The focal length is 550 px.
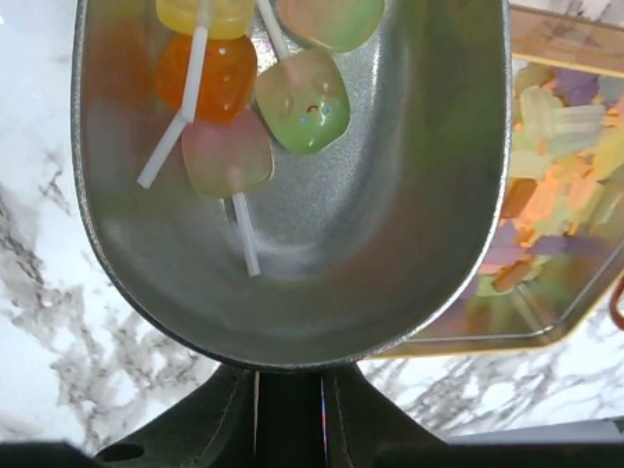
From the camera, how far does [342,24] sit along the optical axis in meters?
0.11

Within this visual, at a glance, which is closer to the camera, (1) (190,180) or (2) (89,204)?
(2) (89,204)

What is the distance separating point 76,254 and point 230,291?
0.20m

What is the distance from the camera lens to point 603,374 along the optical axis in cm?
53.8

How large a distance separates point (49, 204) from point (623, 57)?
10.44 inches

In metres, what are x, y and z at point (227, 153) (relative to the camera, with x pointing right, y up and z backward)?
(-0.018, 0.017, -0.115)

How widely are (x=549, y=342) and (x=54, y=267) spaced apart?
303 mm

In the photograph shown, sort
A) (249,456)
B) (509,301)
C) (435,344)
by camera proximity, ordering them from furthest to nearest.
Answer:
(509,301), (435,344), (249,456)

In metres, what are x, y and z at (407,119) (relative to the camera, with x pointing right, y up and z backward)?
(0.020, 0.024, -0.115)

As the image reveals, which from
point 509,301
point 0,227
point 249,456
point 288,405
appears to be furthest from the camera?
point 509,301

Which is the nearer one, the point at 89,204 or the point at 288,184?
the point at 89,204

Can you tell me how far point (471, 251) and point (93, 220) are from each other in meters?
0.07

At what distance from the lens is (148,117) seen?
0.349ft

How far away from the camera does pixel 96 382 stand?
0.35 metres

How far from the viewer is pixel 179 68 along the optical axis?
109 millimetres

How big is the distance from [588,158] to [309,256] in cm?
24.5

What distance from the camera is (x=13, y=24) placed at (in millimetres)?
206

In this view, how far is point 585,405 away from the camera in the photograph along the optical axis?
0.58m

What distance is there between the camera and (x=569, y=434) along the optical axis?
648mm

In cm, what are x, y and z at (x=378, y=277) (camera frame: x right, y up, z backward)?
(1.4, -0.9, -11.3)

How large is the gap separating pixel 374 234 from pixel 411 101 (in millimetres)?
28

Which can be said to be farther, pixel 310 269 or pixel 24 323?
pixel 24 323

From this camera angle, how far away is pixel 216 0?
0.11 meters
